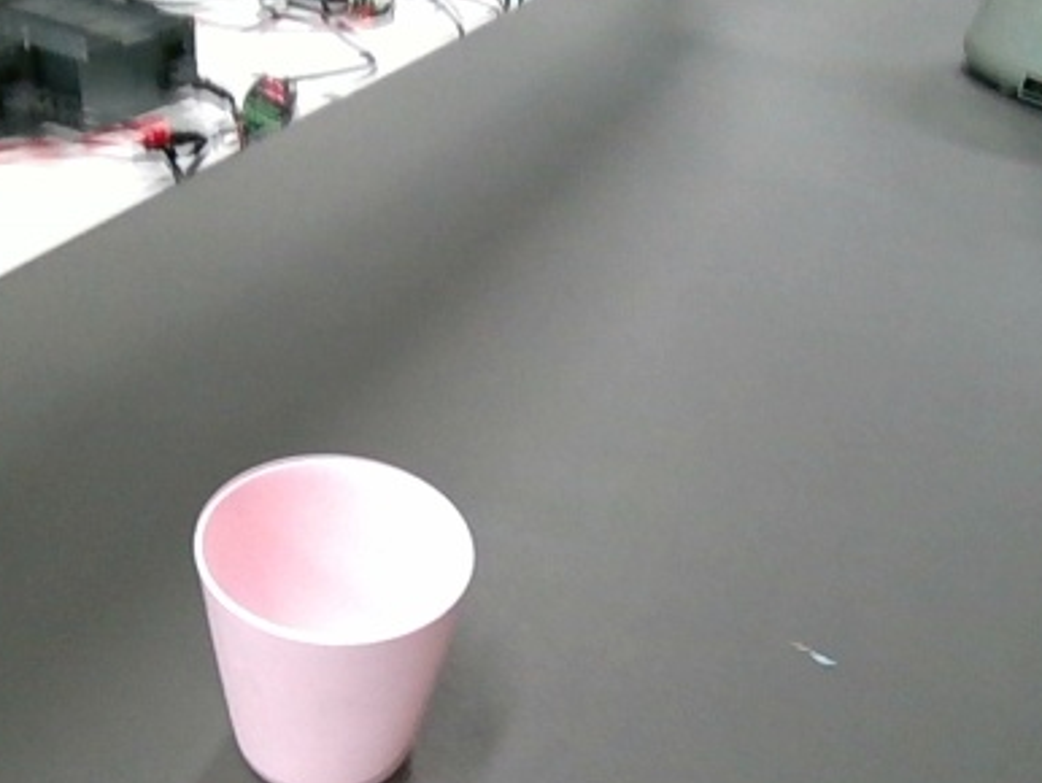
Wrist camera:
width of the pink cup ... 6.8 cm
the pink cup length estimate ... 9.9 cm
